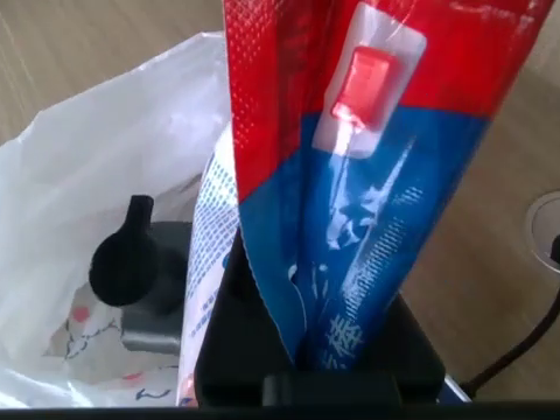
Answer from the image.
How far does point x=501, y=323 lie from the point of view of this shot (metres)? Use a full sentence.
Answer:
In camera coordinates, point x=501, y=323 has a depth of 0.240m.
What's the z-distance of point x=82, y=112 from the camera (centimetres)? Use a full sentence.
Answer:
The range from the camera to point x=82, y=112 is 27.5cm.
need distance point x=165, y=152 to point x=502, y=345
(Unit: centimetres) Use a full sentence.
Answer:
The distance of point x=165, y=152 from point x=502, y=345 is about 25.9cm.
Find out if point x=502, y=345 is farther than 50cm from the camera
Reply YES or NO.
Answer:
NO
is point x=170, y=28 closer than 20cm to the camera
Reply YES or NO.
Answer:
NO
